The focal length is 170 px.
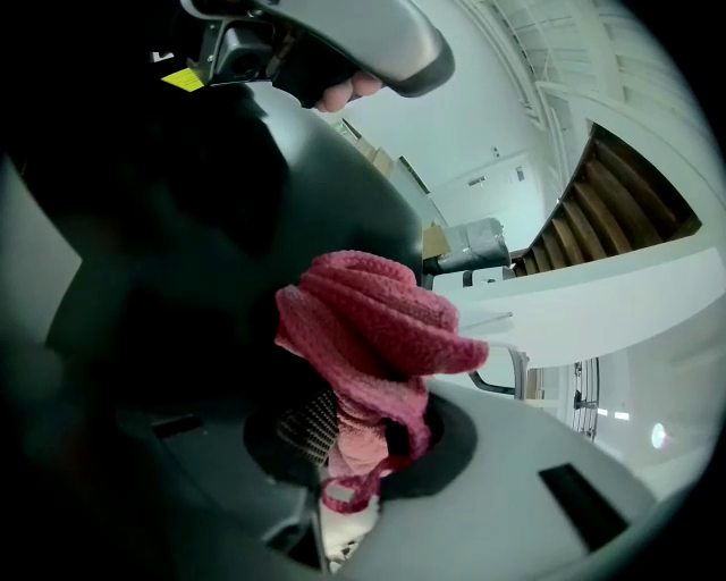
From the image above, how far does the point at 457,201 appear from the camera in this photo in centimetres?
306.7

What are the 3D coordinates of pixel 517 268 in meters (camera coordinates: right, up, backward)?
(2.610, 0.299, -2.245)

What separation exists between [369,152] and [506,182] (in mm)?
2550

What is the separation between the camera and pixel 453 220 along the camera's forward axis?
3.509m

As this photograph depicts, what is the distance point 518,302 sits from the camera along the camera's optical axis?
2.261 ft

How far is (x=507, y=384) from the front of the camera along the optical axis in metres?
0.675

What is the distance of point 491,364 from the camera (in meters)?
0.812

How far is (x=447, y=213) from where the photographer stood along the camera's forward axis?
340.7 cm

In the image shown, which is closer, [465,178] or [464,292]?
[464,292]

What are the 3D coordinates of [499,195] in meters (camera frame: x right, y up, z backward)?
(2.715, 1.765, -2.564)

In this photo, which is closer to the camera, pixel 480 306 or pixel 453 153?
pixel 480 306

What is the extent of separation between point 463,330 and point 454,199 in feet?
10.358

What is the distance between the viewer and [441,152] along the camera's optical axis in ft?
7.659

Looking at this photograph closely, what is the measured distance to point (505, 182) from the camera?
7.531 feet

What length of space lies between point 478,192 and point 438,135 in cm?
134.8

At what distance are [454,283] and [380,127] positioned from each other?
2729 millimetres

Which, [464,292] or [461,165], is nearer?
[464,292]

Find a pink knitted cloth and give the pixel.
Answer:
(374, 325)
